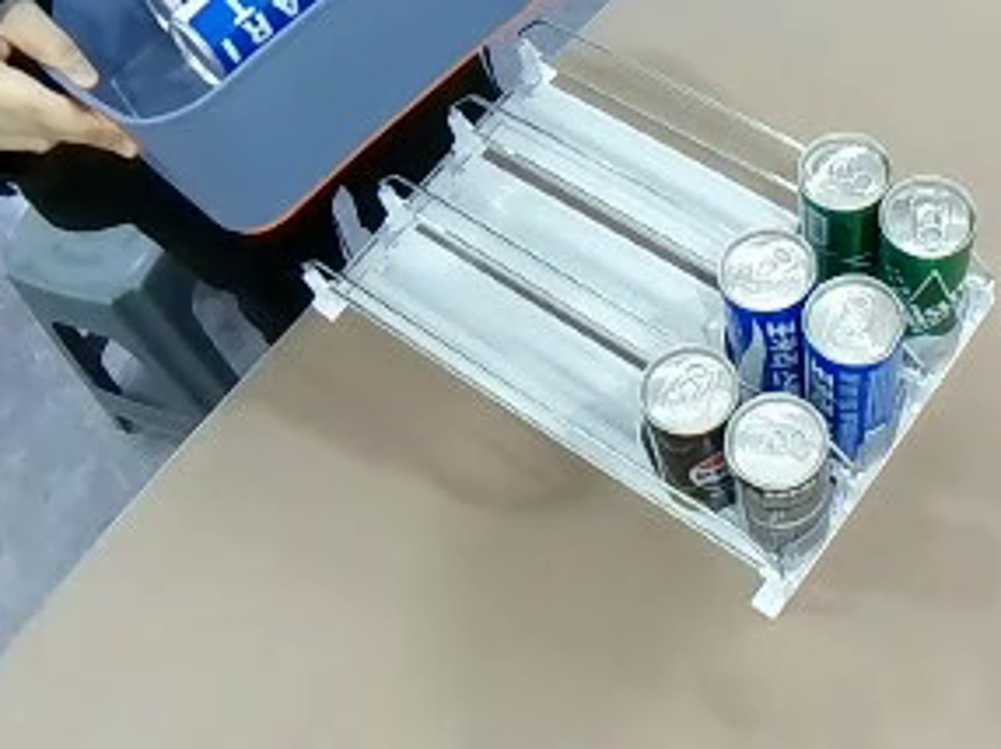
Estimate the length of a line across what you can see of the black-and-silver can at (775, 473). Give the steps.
Real size: about 4.5 cm
Edges: (735, 477), (826, 470)
Size in the image = sqrt((826 - 735)^2 + (477 - 470)^2) = 91 px
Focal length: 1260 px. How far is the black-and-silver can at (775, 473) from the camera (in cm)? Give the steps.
Distance from the camera = focal length * real size / size in the image = 1260 * 4.5 / 91 = 62.3 cm
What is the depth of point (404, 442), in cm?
78.5
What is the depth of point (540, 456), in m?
0.77
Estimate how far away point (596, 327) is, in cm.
79.8
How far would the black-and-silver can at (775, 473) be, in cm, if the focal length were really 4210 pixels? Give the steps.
Distance from the camera = focal length * real size / size in the image = 4210 * 4.5 / 91 = 208.2 cm
